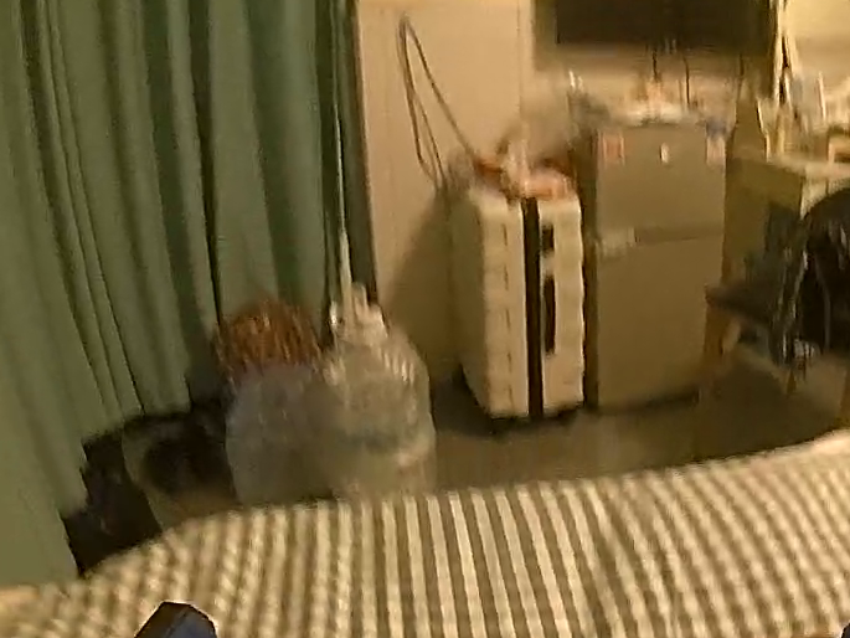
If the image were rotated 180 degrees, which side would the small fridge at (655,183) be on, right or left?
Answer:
left
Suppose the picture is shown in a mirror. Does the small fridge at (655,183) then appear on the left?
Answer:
yes
